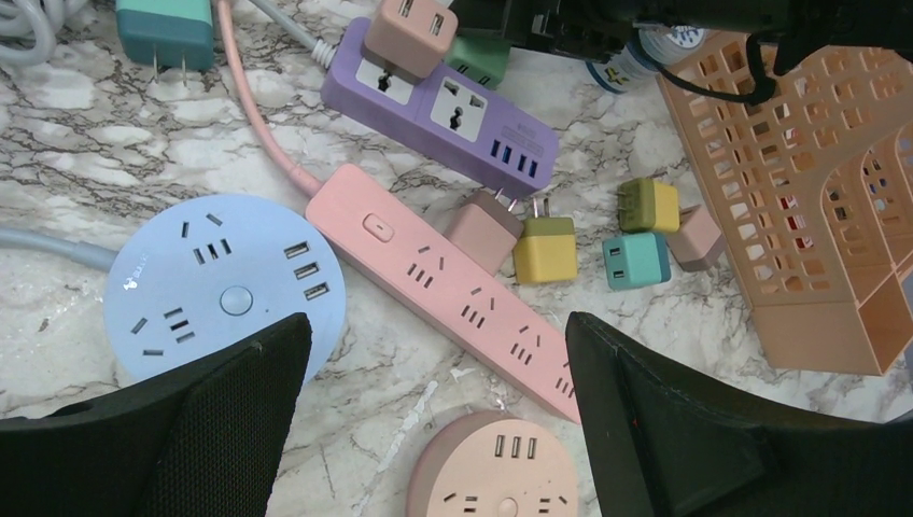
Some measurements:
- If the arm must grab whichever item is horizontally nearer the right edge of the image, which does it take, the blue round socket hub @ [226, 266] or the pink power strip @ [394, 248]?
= the pink power strip
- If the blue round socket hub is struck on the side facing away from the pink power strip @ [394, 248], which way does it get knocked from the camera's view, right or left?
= right
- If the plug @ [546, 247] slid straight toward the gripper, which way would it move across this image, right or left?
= left
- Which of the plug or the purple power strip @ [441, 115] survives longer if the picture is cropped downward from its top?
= the plug
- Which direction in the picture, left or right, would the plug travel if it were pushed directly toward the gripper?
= left
